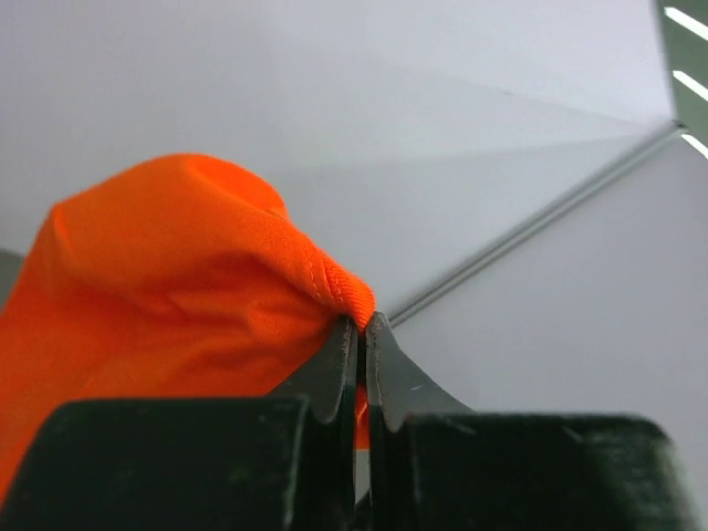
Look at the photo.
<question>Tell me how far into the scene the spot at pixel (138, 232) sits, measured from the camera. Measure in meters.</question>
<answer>0.165m</answer>
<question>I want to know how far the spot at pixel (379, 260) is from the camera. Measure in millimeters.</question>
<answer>978mm</answer>
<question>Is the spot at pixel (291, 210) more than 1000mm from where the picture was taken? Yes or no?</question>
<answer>no</answer>
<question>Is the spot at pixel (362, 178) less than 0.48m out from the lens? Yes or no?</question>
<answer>no</answer>
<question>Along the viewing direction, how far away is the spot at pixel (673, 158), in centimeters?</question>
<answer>86.6cm</answer>
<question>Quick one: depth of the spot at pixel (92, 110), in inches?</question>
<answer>21.4in</answer>
